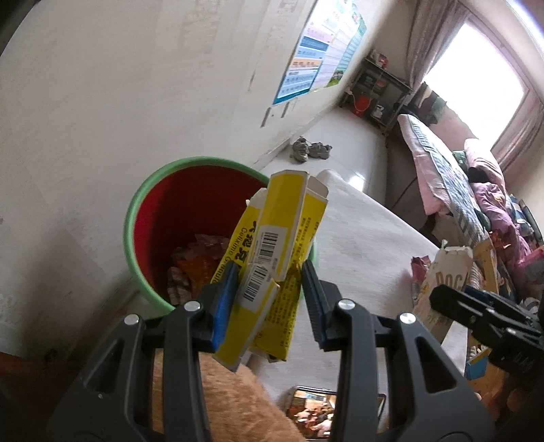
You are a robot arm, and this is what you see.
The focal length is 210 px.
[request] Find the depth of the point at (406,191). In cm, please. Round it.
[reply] About 95 centimeters
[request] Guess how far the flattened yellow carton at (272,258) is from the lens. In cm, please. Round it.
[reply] About 11 centimeters
